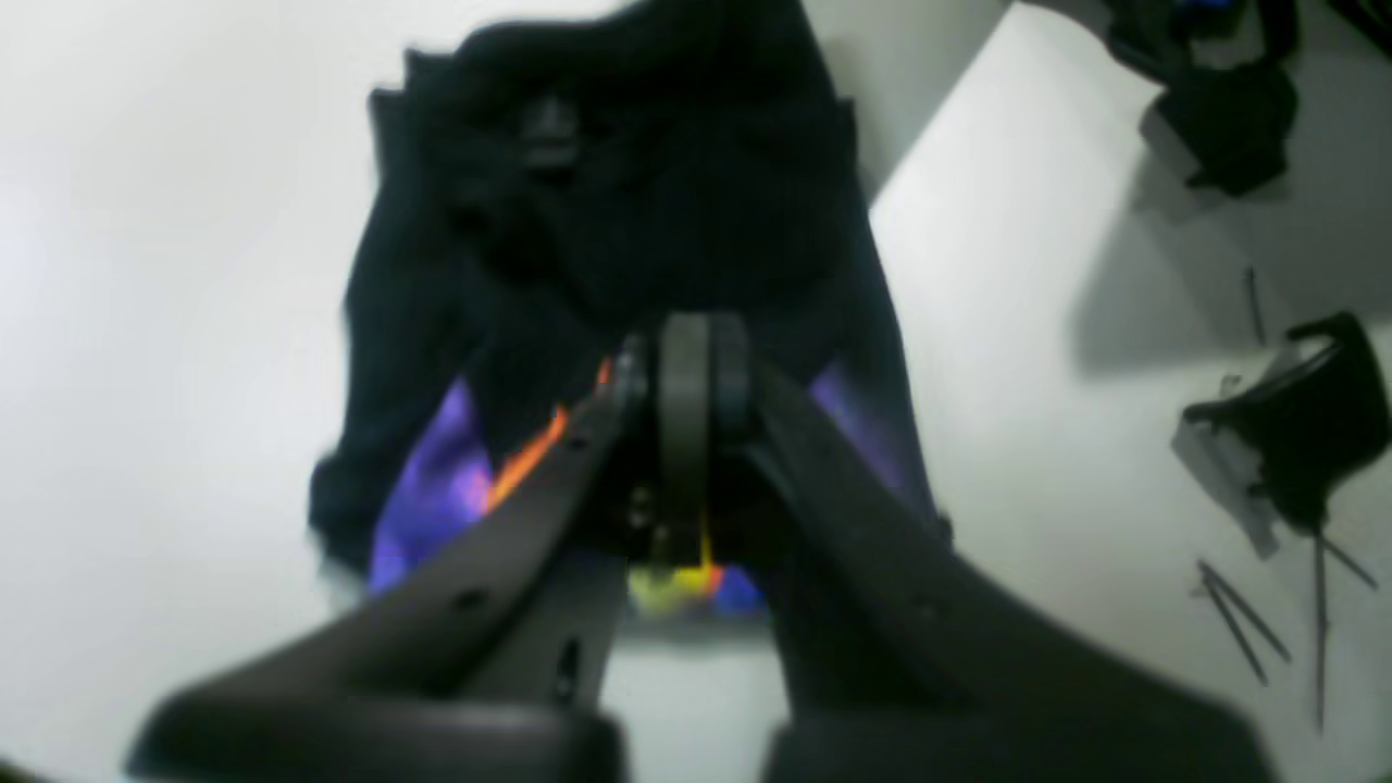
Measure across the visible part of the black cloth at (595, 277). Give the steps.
True size ≈ 22.6 cm
Endpoints: (346, 300), (874, 252)
Size in pixels = sqrt((874 - 346)^2 + (300 - 252)^2) = 530 px
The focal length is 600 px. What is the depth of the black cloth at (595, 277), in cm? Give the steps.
Depth = focal length * true size / size in pixels = 600 * 22.6 / 530 = 25.6 cm
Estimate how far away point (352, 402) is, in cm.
24.4
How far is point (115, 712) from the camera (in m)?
0.230
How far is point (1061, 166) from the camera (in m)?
0.288
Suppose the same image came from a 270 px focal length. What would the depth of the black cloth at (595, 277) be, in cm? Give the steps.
Depth = focal length * true size / size in pixels = 270 * 22.6 / 530 = 11.5 cm
